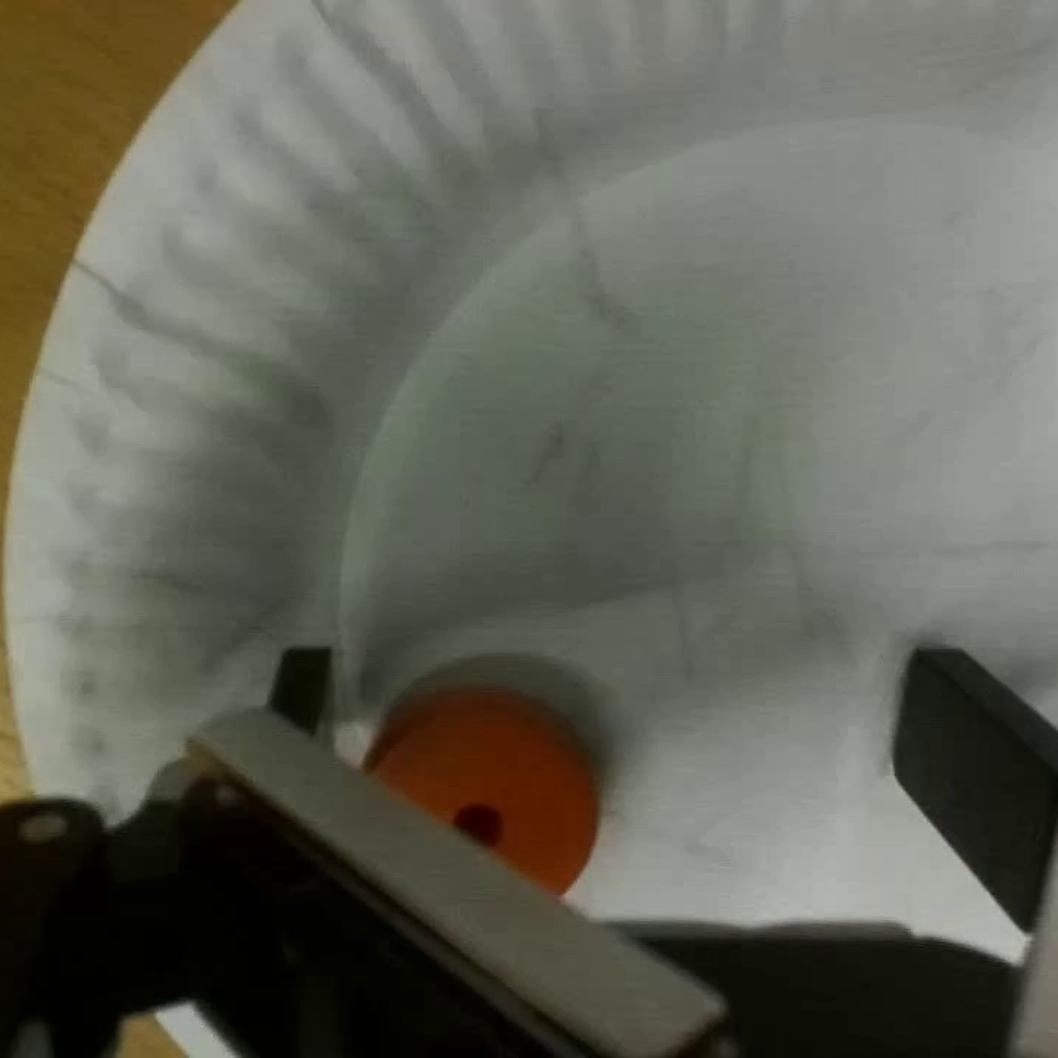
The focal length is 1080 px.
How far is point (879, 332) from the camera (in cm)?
15.2
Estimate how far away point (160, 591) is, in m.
0.165
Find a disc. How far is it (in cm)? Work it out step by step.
Location: (495, 770)
Opposite edges: (406, 706), (597, 832)
Span in the image = sqrt((597 - 406)^2 + (832 - 706)^2) = 229 px
True span: about 3.4 cm
Distance = focal length * true span / span in the image = 1080 * 3.4 / 229 = 16.0 cm
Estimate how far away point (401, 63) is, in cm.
14.0
